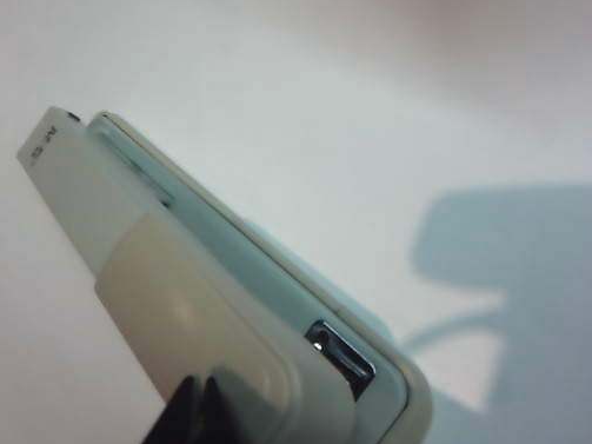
Euclidean distance to the stapler from fingertips: 3 cm
